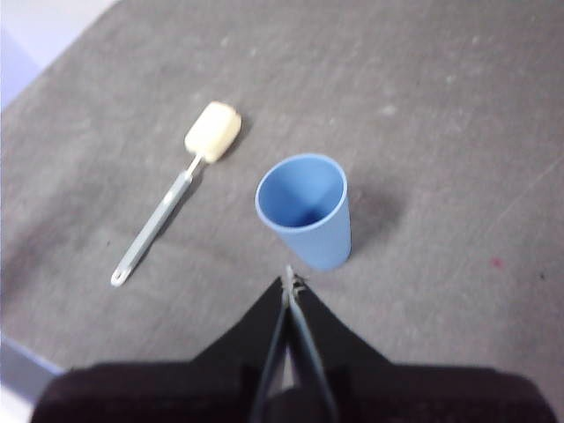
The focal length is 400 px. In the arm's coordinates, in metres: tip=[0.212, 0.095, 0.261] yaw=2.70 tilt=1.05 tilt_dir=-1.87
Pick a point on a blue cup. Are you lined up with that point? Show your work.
Blue cup: at (300, 200)
Spot straight below the gripper: below the image
Error right in the image ~ -0.034 m
Error up in the image ~ 0.198 m
Image right, in the arm's axes = (cos(yaw), sin(yaw)) = (cos(2.70), sin(2.70)) = (-0.904, 0.427)
Image up, in the arm's axes = (-sin(yaw), cos(yaw)) = (-0.427, -0.904)
Move = error right * image right + error up * image up = -0.034 * (-0.904, 0.427) + 0.198 * (-0.427, -0.904) = (-0.054, -0.194) m
New position = tip + move = (0.212, 0.095) + (-0.054, -0.194) = (0.158, -0.099) m
Distance to move = sqrt((-0.054)**2 + (-0.194)**2) = 0.201 m
Lined up (within 0.02 m)? 0.201 >= 0.02, so no
